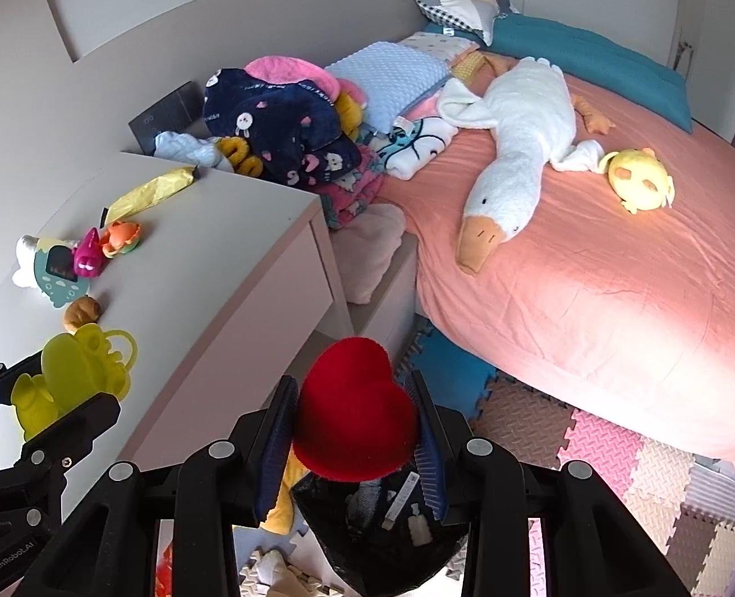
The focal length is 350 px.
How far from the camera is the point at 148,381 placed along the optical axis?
0.770ft

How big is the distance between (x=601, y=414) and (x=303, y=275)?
93.3cm

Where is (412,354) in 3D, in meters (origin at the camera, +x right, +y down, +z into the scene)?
(0.134, 0.167, 1.022)

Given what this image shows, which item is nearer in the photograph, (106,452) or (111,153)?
(106,452)

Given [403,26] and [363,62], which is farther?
[403,26]

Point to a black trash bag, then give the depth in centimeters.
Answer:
[379,542], 69.7 centimeters

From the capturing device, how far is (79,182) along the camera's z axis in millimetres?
441

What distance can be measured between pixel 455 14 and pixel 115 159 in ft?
4.858

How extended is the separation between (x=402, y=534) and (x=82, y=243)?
87.5 cm

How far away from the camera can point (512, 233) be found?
601 millimetres

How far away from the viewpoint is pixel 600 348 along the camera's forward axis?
0.631 metres

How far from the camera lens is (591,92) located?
3.388ft

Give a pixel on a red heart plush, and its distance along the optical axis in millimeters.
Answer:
[354,417], 92 millimeters

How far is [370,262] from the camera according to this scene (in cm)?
63.6

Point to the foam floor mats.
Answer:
(630, 458)

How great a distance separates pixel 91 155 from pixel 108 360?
1.892ft

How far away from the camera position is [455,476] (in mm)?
72

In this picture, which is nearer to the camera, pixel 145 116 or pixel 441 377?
pixel 145 116

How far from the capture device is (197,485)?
6.1 cm

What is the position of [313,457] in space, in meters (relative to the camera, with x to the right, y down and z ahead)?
(-0.016, 0.048, 0.096)
